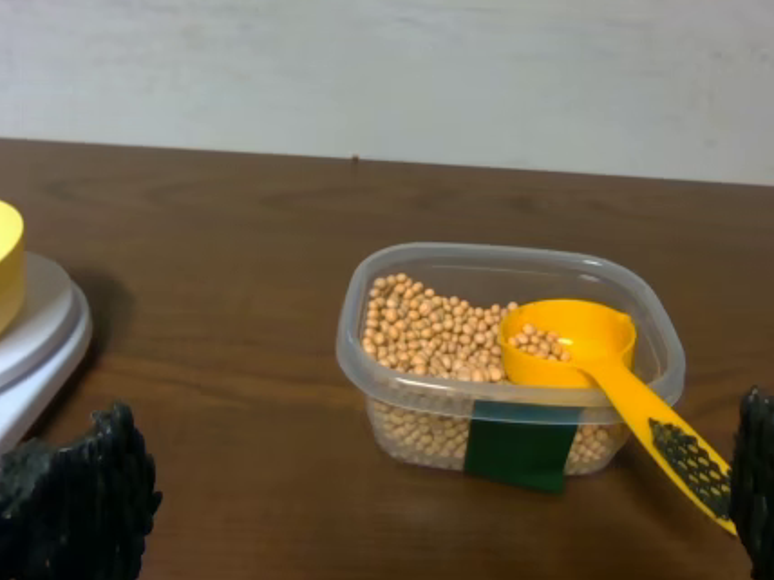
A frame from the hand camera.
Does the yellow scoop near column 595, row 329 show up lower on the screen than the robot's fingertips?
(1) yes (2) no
2
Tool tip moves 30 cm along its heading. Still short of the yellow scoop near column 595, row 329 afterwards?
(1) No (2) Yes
1
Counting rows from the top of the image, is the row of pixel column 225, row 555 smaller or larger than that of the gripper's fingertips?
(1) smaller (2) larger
2
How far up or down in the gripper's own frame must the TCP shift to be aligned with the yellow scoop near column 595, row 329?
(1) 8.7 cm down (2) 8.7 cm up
1
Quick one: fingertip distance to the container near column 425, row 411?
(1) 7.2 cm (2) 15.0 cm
2
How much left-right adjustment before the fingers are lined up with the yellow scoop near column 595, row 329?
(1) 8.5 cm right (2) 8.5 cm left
1
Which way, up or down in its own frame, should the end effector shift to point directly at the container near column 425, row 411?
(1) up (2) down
2
